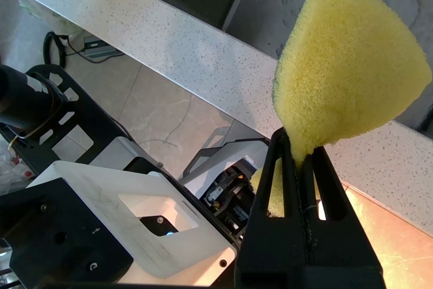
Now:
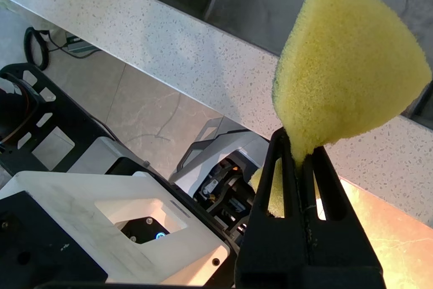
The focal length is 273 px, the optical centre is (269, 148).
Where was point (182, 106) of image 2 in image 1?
[191, 113]
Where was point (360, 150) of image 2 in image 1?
[369, 159]
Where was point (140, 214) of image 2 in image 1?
[153, 212]
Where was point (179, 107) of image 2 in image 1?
[188, 114]
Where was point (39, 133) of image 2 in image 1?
[60, 131]
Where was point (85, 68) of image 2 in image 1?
[100, 73]
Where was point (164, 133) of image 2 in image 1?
[172, 139]
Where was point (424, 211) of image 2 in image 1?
[429, 221]
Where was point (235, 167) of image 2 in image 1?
[240, 175]
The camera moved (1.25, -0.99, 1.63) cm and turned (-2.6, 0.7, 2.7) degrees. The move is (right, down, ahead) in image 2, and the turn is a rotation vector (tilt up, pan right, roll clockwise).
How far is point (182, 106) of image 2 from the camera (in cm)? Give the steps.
Match in image 1: (191, 113)
Lens distortion: small
Corrected for the turn = (191, 113) rotated by (2.6, -0.7, -2.7) degrees = (185, 104)
Shift in x = 185 - 182 = 3 px, too small to triangulate
Depth by eye ≈ 129.3 cm
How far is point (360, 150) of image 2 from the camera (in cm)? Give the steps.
Match in image 1: (369, 159)
Lens distortion: small
Corrected for the turn = (369, 159) rotated by (2.6, -0.7, -2.7) degrees = (365, 142)
Shift in y = 142 - 150 = -8 px, too small to triangulate
Depth by eye ≈ 33.1 cm
